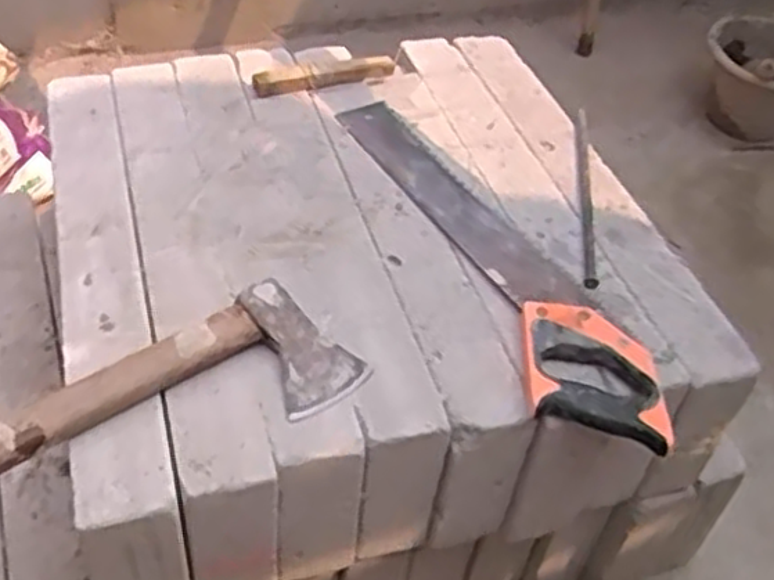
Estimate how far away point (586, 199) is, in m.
0.96
